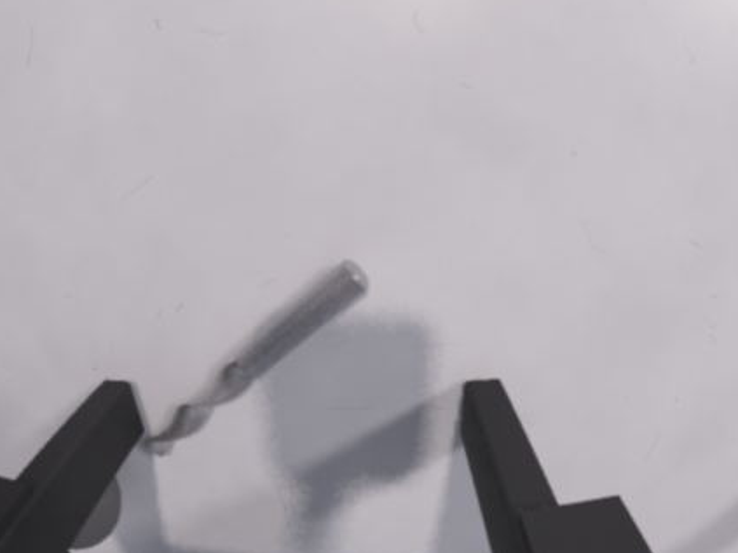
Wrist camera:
Depth comparison of the surface at 252,478 and the surface at 182,16: the farther is the surface at 252,478.
From the viewpoint of this photo, the surface at 252,293 is 12 cm away.
Between the surface at 145,351 and the surface at 110,39, the lens is nearest to the surface at 110,39.
